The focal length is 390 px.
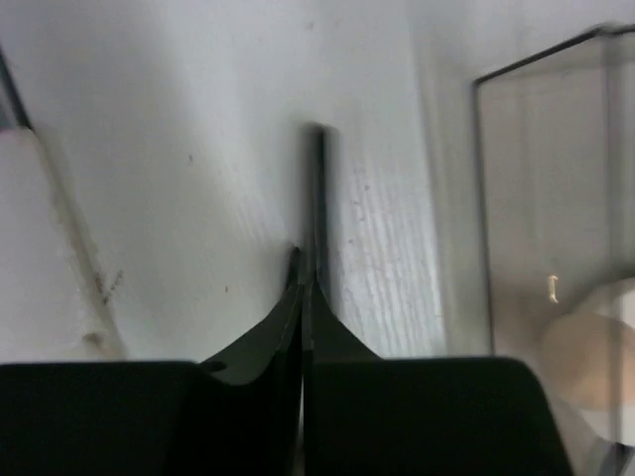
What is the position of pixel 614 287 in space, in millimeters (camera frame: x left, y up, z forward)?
(-152, -24, 200)

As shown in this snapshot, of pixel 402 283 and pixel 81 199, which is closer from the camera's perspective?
pixel 81 199

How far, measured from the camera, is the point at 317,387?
0.106 ft

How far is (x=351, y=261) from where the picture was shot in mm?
179

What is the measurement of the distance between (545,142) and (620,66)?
50mm

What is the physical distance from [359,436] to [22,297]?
0.177m

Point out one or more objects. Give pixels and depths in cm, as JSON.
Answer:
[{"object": "thin black pencil", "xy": [318, 188], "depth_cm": 17.1}]

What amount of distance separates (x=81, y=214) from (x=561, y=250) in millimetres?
222

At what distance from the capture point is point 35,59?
0.474ft

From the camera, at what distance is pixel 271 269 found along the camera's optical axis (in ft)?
0.570

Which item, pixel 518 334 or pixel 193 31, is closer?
pixel 193 31

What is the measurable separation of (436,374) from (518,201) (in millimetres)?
179

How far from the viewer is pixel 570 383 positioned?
20.9cm

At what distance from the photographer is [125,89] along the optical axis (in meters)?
0.151

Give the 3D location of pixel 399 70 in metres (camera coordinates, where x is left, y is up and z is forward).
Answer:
(-0.034, 0.073, 0.167)

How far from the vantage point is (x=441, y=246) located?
18.5 centimetres

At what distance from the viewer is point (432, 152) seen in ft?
0.576
